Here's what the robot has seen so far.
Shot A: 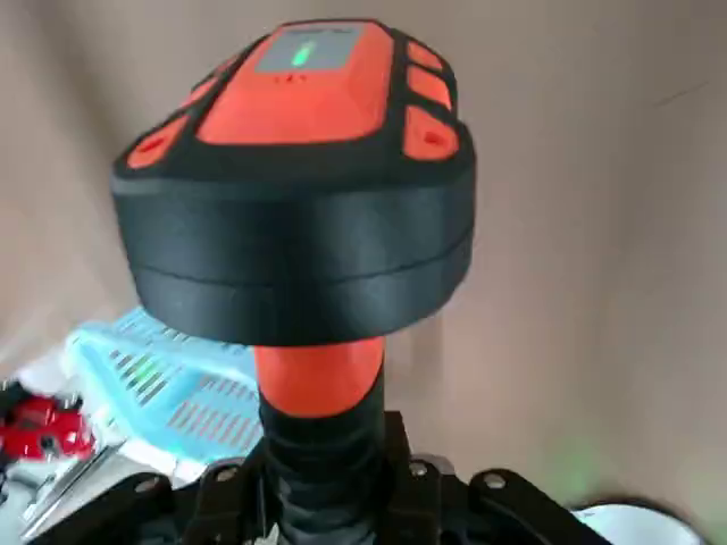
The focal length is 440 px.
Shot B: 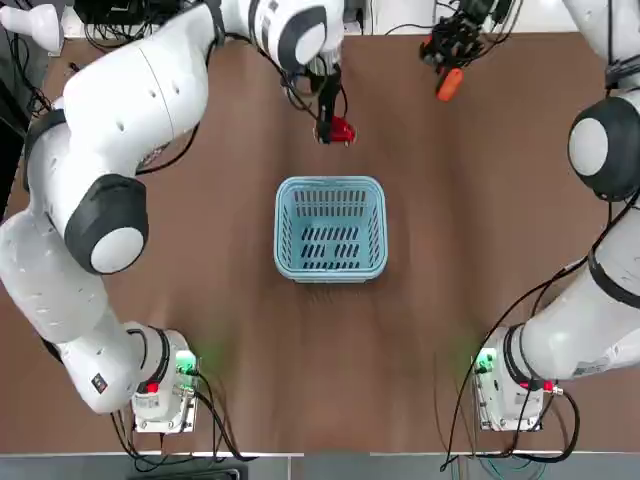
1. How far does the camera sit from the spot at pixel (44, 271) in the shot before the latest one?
74.2 cm
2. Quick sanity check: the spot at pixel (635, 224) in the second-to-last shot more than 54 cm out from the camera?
No
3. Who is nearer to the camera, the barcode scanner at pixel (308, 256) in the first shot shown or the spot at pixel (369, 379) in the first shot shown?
The barcode scanner at pixel (308, 256) in the first shot shown
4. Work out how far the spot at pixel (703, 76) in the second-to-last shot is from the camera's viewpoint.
31.8 cm
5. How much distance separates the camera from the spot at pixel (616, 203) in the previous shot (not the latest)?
38.5 cm
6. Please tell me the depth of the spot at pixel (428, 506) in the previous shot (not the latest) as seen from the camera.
9.1 cm
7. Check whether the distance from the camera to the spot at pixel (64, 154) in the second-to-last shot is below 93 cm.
Yes
